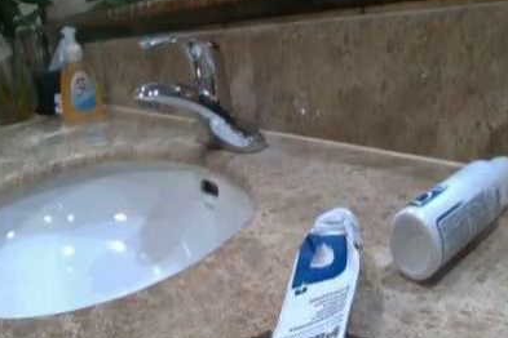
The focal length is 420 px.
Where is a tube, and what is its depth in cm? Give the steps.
Position in the image: (316, 305)
Edges: (286, 300), (349, 309)
Size in pixels = √((349 - 286)² + (309 - 300)²) = 64 px
True size ≈ 3.4 cm
Depth = focal length × true size / size in pixels = 420 × 3.4 / 64 = 22.3 cm
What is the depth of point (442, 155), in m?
0.47
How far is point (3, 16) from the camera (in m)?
1.03
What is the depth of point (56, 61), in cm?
111.9
